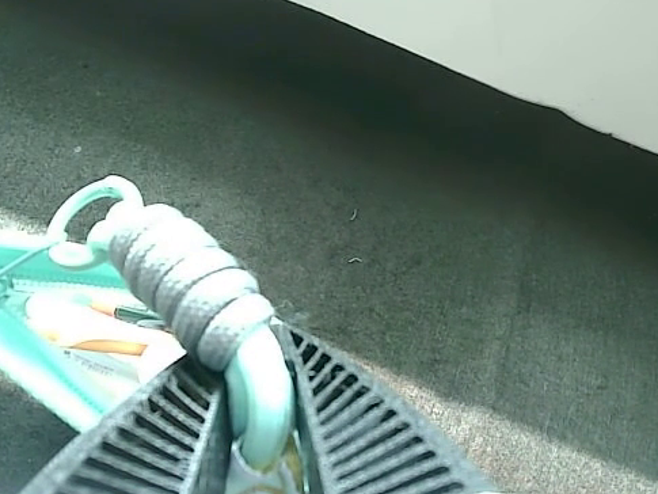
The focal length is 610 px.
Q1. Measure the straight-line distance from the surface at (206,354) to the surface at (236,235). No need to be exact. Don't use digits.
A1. Twenty-seven centimetres.

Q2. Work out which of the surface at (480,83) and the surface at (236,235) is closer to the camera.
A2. The surface at (236,235).

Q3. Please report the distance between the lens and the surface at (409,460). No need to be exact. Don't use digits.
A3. Nine centimetres.

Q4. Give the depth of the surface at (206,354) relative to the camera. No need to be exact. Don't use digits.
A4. Eleven centimetres.

